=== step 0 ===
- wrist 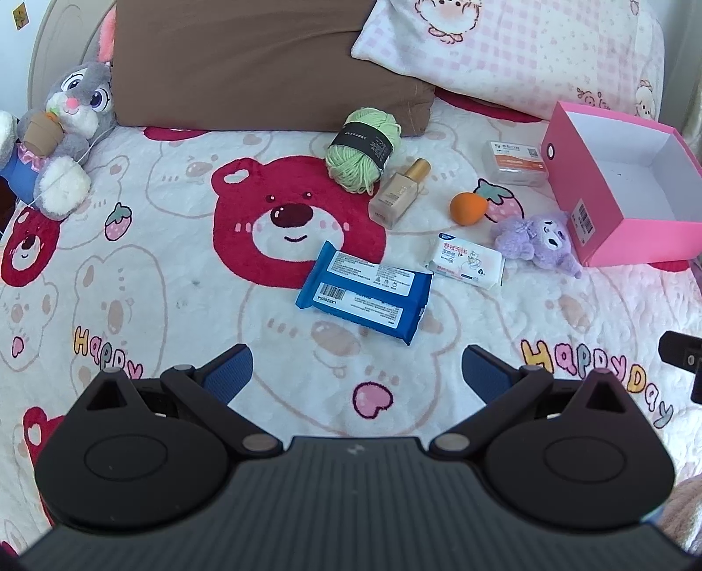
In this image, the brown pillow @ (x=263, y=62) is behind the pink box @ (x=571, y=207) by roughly 6.1 cm.
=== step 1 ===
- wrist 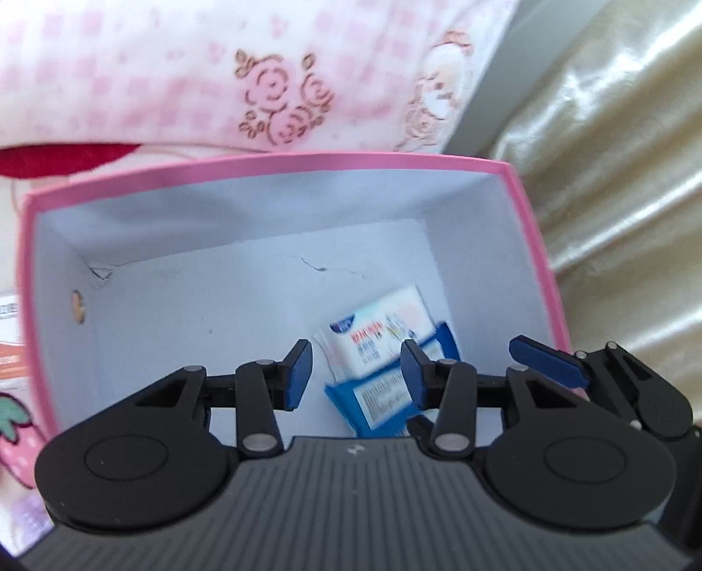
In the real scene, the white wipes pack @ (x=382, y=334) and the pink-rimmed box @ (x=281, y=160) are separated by 14.2 cm, point to point.
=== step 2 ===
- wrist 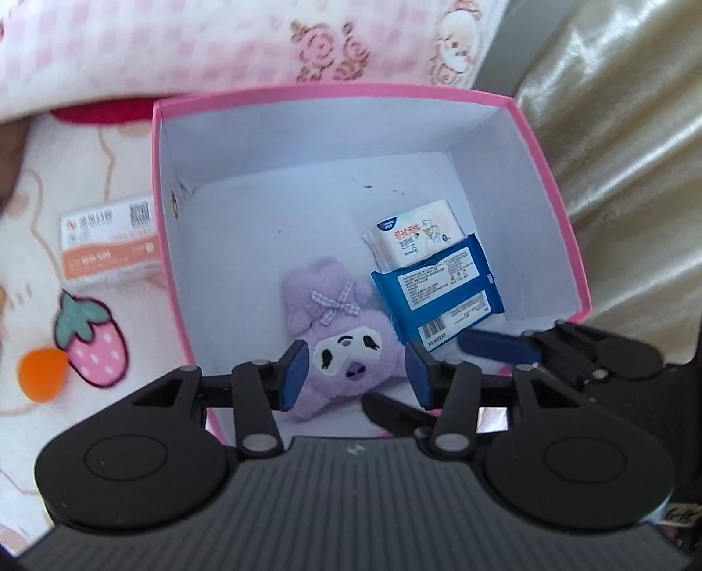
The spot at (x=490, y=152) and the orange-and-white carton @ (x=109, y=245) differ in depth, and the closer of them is the orange-and-white carton @ (x=109, y=245).
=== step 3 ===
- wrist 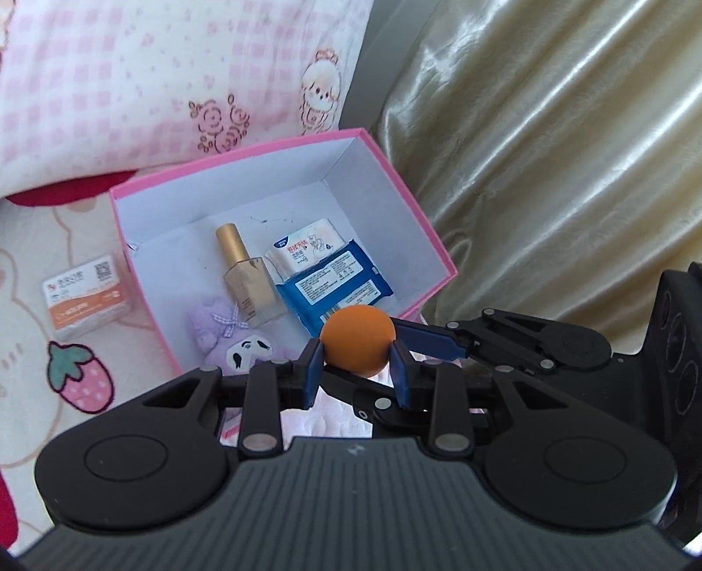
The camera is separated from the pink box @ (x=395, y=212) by 38.0 cm.
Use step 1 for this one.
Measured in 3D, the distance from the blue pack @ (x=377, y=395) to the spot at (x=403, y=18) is 28.8 cm.
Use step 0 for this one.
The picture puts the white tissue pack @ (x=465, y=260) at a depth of 34.5 cm.
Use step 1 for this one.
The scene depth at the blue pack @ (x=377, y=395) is 21.2 cm.
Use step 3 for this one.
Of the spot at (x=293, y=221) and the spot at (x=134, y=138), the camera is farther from the spot at (x=293, y=221).
